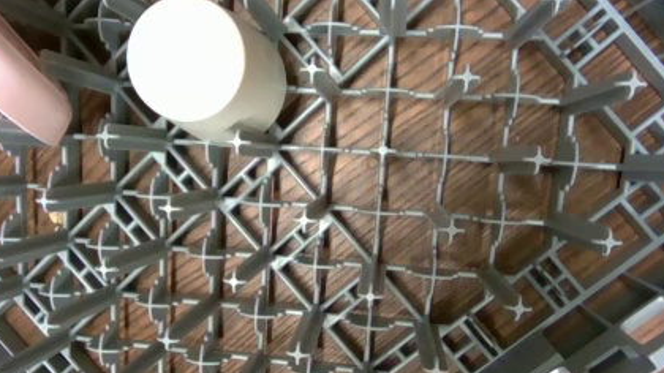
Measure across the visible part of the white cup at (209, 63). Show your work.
Actual span ≈ 5.7 cm
Endpoints: (174, 123), (237, 18)
Apparent span = √((237 − 174)² + (123 − 18)²) = 122 px
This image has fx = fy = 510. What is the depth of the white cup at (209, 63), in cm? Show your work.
Depth = focal length × actual span / apparent span = 510 × 5.7 / 122 = 23.8 cm
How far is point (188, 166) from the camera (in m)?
0.35
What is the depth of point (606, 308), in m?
0.30
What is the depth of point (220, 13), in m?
0.23
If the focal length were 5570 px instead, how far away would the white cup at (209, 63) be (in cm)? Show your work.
Depth = focal length × actual span / apparent span = 5570 × 5.7 / 122 = 260.2 cm
